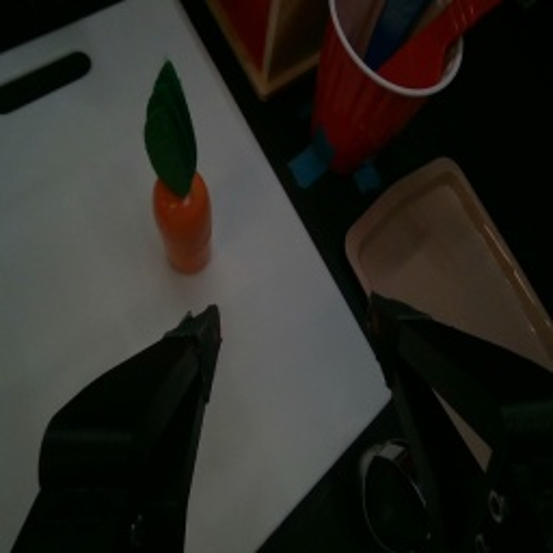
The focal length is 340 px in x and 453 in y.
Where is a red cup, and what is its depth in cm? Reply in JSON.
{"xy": [357, 111], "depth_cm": 25.5}
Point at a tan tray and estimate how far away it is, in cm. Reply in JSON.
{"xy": [428, 243], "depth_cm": 33.2}
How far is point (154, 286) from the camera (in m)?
0.273
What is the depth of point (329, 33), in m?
0.243
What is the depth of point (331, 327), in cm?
29.2
